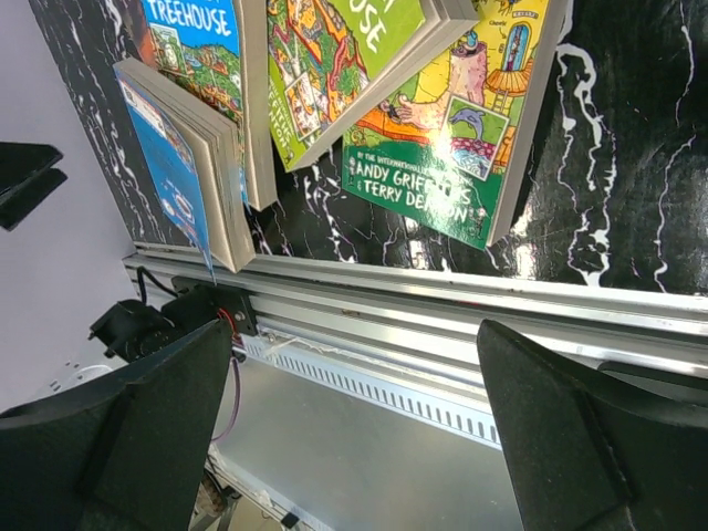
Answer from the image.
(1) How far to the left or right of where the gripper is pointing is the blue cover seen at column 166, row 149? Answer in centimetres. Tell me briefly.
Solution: Approximately 17.5 cm to the left.
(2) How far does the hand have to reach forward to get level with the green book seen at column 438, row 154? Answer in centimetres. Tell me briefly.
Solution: Looks like 15.0 cm.
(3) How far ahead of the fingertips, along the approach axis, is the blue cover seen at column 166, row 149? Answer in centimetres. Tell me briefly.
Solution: Roughly 26.1 cm ahead of the tips.
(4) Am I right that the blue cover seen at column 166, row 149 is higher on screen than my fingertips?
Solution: Yes.
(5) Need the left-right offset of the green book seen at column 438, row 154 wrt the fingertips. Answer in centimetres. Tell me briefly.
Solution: About 5.3 cm to the right, I think.
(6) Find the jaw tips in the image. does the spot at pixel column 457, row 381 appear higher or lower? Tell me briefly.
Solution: In the image, the spot at pixel column 457, row 381 appears lower than the jaw tips.
